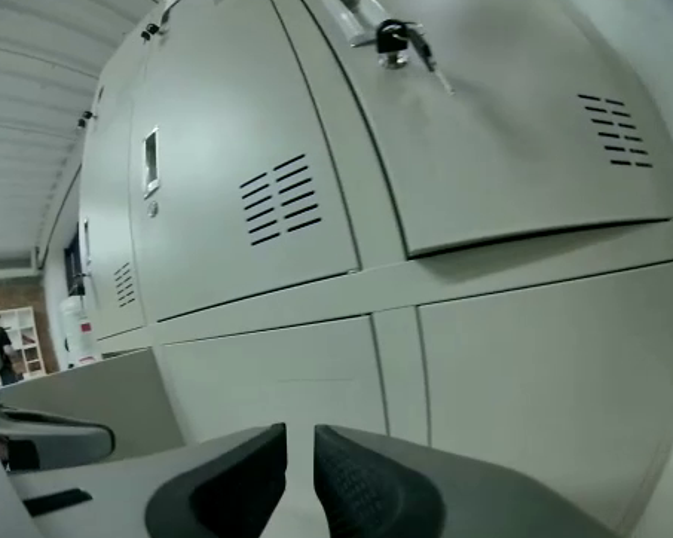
Q1. Say the depth of the spot at (498, 372). [cm] Number only.
A1. 12.7

Q2. Depth reading at the spot at (207, 144) (cm)? Number only.
A2. 20.5

Q3. Depth to the spot at (285, 226), please. [cm] Number only.
A3. 17.4

Q4. Camera-to-spot at (159, 183) range (cm)? Number only.
A4. 22.8

Q5. Which one is closer to the lens, the spot at (452, 158) or the spot at (302, 280), in this image?
A5. spot at (452, 158)

Q6. How far is the spot at (207, 144) away from the spot at (376, 382) (cm)? Number only.
A6. 27.8

